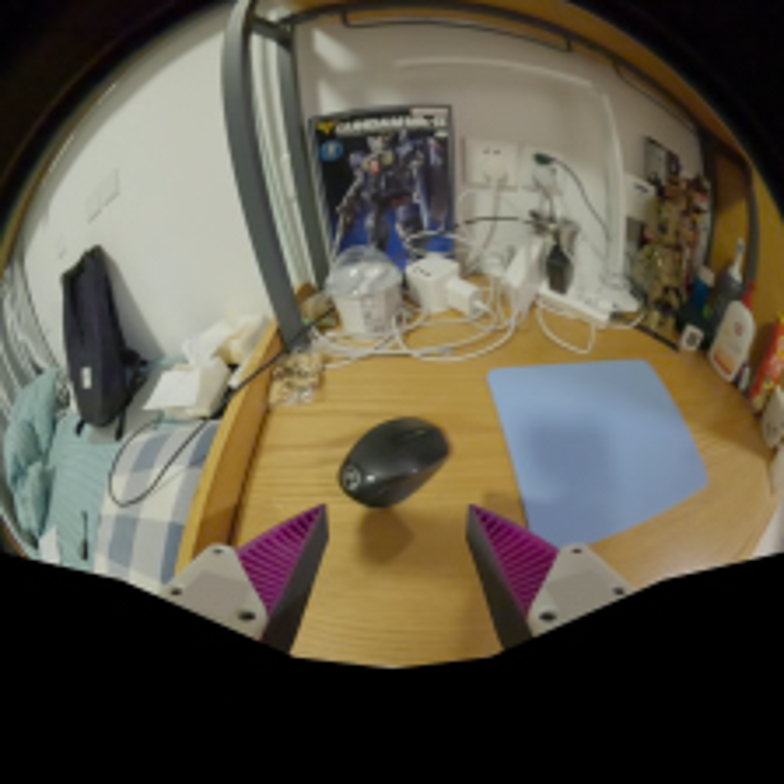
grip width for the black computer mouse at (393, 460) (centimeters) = 6.1
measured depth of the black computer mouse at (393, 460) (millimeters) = 240
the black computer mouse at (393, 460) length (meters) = 0.089
